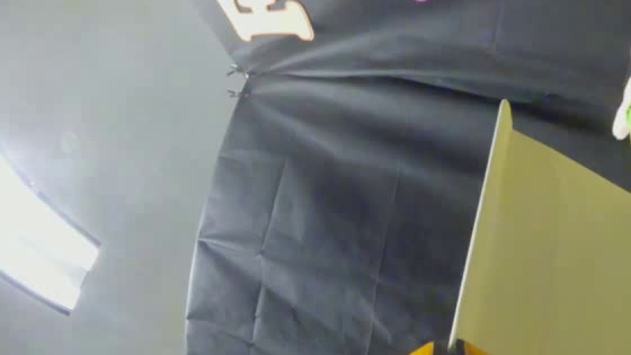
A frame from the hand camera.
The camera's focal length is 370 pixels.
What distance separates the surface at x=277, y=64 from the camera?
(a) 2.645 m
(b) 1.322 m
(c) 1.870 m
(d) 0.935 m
b
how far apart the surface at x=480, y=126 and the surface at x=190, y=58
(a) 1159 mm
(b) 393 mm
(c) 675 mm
a
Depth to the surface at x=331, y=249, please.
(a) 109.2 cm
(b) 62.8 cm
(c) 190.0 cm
a
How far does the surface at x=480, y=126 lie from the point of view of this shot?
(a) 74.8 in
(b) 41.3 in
b
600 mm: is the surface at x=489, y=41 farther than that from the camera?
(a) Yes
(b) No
a
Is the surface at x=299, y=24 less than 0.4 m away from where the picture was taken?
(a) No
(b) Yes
a
